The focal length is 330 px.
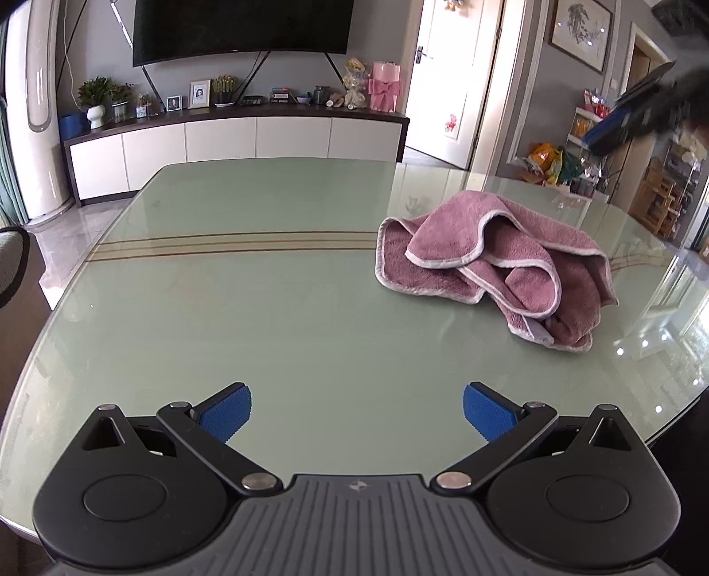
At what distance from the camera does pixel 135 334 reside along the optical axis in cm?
23.2

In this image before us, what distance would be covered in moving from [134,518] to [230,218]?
403 mm

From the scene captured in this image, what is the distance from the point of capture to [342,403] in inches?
8.38

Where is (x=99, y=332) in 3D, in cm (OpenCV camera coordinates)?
(-22.2, 2.7, 22.6)

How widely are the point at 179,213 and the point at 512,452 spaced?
1.517ft

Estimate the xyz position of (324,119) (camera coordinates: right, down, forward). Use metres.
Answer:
(-0.152, -0.910, 1.481)

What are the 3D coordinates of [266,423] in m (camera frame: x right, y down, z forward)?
(-0.056, 0.076, 0.194)

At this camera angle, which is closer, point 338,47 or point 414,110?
point 338,47

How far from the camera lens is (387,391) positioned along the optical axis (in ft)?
0.736

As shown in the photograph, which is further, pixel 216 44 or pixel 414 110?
pixel 414 110

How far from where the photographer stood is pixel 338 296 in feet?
0.978

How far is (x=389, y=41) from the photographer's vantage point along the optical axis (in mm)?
1481

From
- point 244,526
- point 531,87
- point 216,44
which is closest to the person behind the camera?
point 244,526

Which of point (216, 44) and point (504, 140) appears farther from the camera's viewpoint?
point (504, 140)

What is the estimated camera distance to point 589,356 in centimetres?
26.8

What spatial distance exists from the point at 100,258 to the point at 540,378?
1.567 ft

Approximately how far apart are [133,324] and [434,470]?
0.260 metres

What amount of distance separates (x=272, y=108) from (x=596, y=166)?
245.1 cm

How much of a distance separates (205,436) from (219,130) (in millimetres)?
1719

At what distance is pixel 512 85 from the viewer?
67.37 inches

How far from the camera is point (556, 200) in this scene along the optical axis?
669 mm

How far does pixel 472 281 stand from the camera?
1.049ft

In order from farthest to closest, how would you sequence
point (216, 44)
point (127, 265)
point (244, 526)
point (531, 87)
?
point (531, 87), point (216, 44), point (127, 265), point (244, 526)
